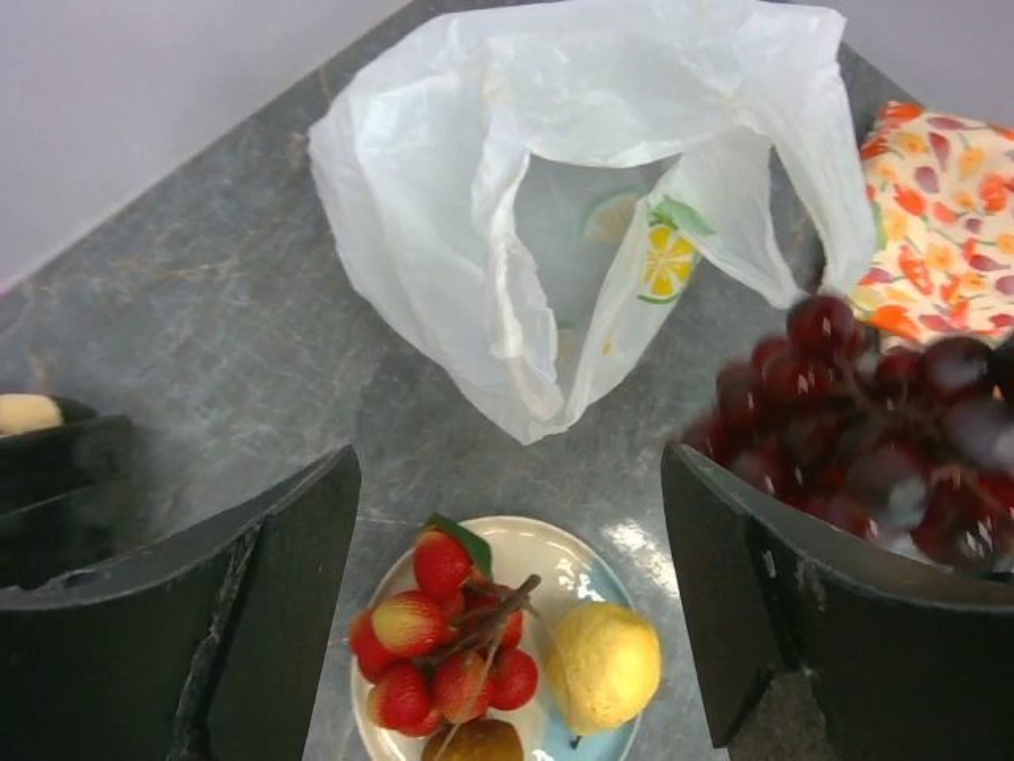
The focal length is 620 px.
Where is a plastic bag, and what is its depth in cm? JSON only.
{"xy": [509, 157], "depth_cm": 35.0}
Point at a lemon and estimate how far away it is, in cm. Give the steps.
Position in the image: (607, 661)
Endpoints: (547, 669), (659, 669)
Size in pixels = 659 − 547 = 112 px
Physical size ≈ 7.2 cm
Depth = focal length × physical size ÷ size in pixels = 620 × 7.2 ÷ 112 = 39.9 cm
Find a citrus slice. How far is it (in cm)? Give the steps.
Position in the image: (670, 254)
Endpoints: (664, 303), (675, 229)
Size in pixels = √((675 − 664)² + (303 − 229)²) = 75 px
Physical size ≈ 5.4 cm
Depth = focal length × physical size ÷ size in pixels = 620 × 5.4 ÷ 75 = 44.6 cm
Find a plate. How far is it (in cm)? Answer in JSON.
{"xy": [526, 546], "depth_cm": 46.5}
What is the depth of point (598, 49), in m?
0.398
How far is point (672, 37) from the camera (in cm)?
38.5
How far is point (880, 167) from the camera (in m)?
0.556
